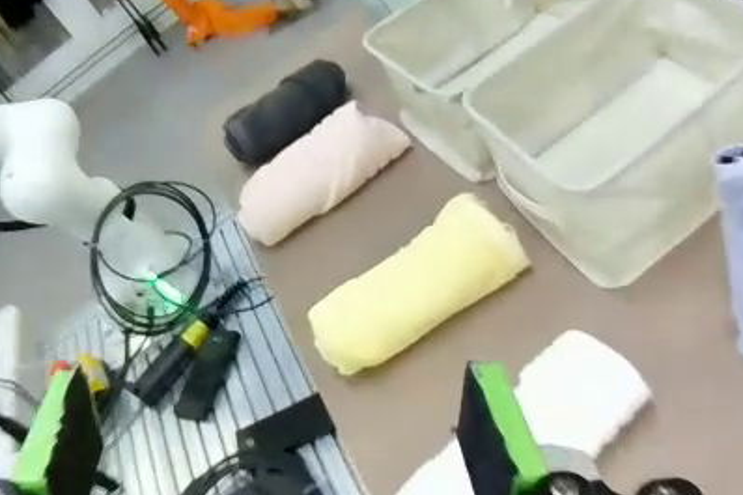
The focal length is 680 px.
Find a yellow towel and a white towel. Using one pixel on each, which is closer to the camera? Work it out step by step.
Yellow towel: pixel (467, 254), depth ≈ 62.9 cm
White towel: pixel (579, 391), depth ≈ 46.3 cm
Compare the depths: 46.3 < 62.9
Closer to the camera: white towel
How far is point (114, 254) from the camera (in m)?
1.061
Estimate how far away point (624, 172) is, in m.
0.498
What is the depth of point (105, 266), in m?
1.060
